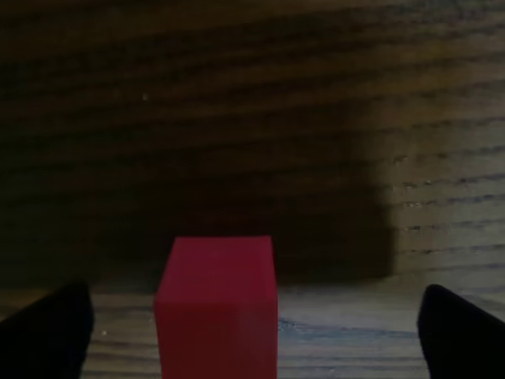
> How far is the red cube from where the fingertips are? Tell me briefly.
Approximately 0.02 m.
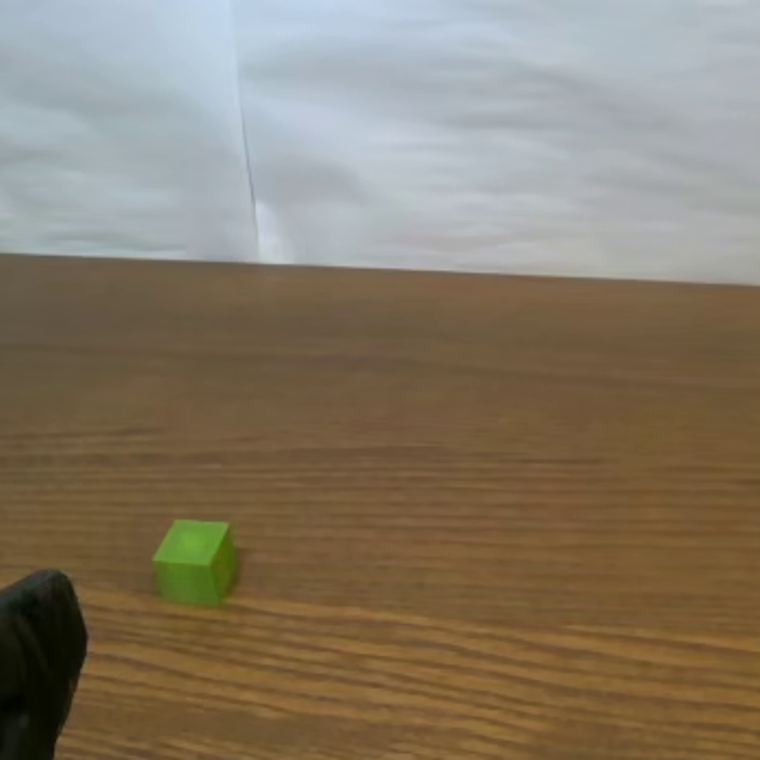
> How far is the small green plastic cube from where the fingertips are? Tell me briefly.
Approximately 0.24 m.
